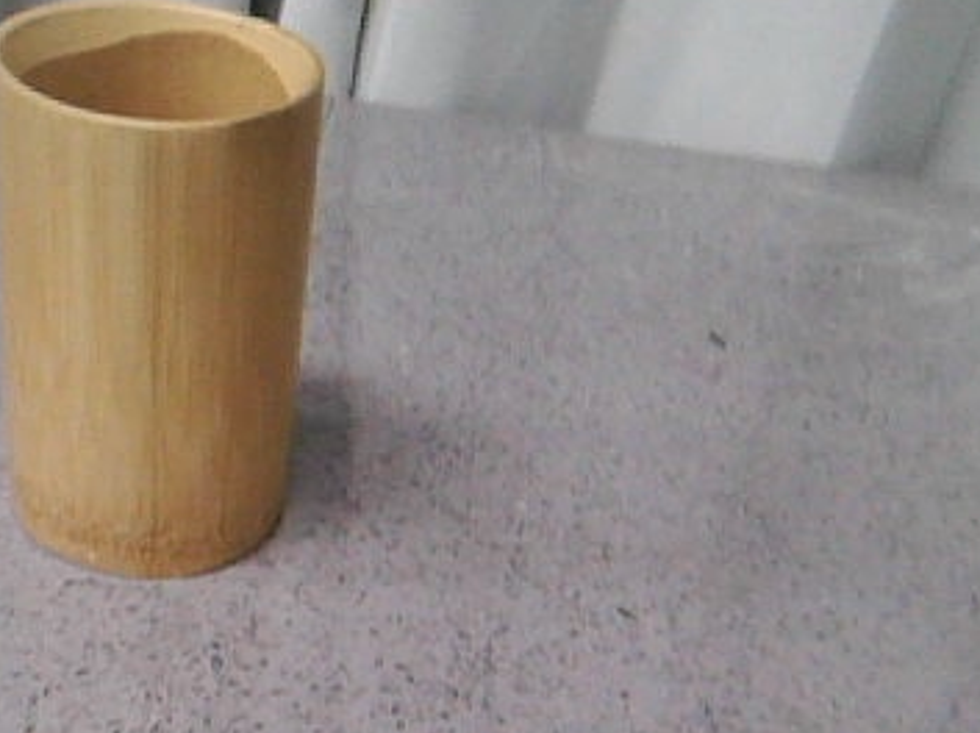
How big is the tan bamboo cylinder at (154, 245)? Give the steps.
Physical size: about 15.2 cm
Endpoints: (154, 1), (154, 576)
Size in pixels = 576 - 1 = 575 px
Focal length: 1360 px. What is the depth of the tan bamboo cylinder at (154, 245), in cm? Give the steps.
Depth = focal length * physical size / size in pixels = 1360 * 15.2 / 575 = 36.0 cm
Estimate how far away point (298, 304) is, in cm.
35.5
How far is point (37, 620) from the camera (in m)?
0.355
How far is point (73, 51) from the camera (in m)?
0.364
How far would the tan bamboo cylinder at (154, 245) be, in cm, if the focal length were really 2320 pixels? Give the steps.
Depth = focal length * physical size / size in pixels = 2320 * 15.2 / 575 = 61.3 cm
